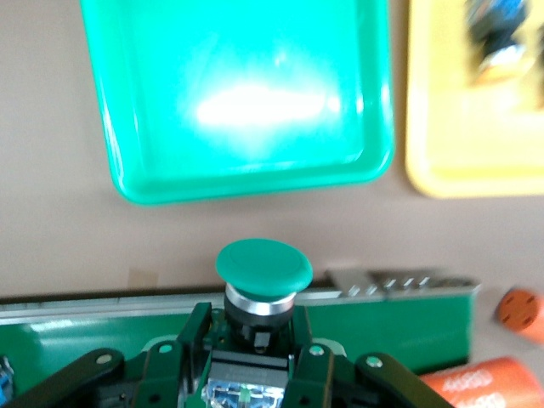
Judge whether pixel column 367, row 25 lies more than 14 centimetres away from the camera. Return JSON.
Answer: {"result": true}
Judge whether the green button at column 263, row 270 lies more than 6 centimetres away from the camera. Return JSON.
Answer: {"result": true}
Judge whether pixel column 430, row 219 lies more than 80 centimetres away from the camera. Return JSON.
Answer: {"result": false}
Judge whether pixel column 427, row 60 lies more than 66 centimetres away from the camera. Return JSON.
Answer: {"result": false}
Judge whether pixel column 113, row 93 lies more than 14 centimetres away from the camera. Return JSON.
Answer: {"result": true}
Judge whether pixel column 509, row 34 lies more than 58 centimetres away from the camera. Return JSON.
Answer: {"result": false}
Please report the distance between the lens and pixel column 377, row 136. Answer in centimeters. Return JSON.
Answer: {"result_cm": 29.9}
